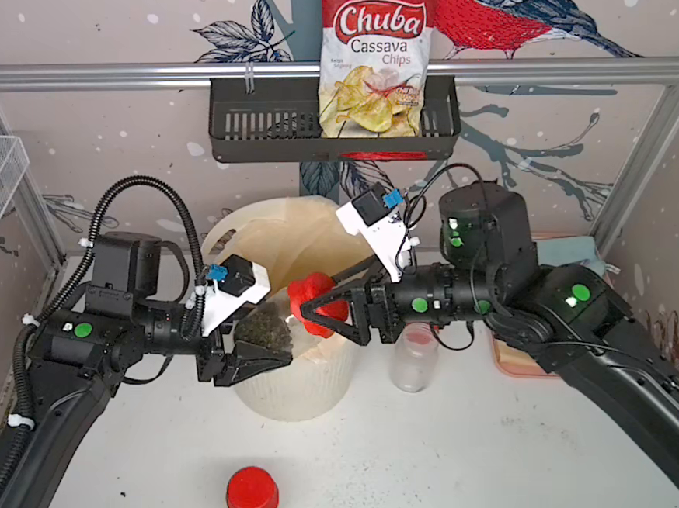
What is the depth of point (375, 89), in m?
0.899
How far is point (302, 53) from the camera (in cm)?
97.2
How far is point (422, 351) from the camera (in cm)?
94.9
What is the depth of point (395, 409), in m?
1.001
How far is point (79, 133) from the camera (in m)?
1.067
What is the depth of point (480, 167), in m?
1.148
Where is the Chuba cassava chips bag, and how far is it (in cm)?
(374, 27), 85.8 cm
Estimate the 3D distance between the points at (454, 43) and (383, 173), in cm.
28.0
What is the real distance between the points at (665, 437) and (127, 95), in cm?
96.0
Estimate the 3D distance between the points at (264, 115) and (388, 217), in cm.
51.4
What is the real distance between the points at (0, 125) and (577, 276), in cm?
99.9
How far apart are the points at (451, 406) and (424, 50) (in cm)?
59.8
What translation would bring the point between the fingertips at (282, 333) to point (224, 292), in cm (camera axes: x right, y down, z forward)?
-5.5, -4.8, -10.2
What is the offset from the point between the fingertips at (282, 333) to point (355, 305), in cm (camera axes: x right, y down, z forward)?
7.4, -3.5, -12.4
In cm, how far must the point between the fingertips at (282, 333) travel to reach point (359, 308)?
15.2
